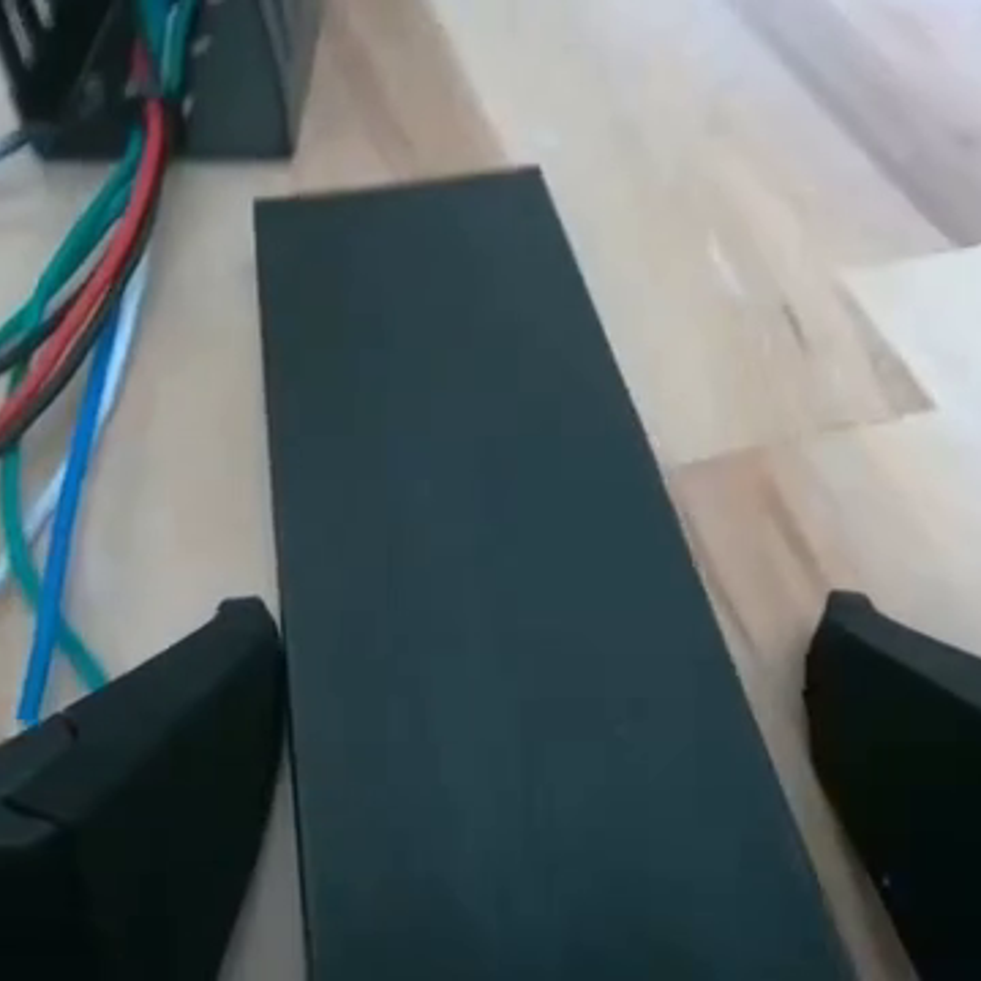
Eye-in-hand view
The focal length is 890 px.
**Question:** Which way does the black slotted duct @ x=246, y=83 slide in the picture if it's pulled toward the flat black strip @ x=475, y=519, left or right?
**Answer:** Right.

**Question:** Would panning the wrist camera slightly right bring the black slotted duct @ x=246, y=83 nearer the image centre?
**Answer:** No.

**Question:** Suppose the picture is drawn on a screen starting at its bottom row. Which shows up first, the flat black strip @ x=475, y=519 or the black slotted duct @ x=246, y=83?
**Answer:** The flat black strip.

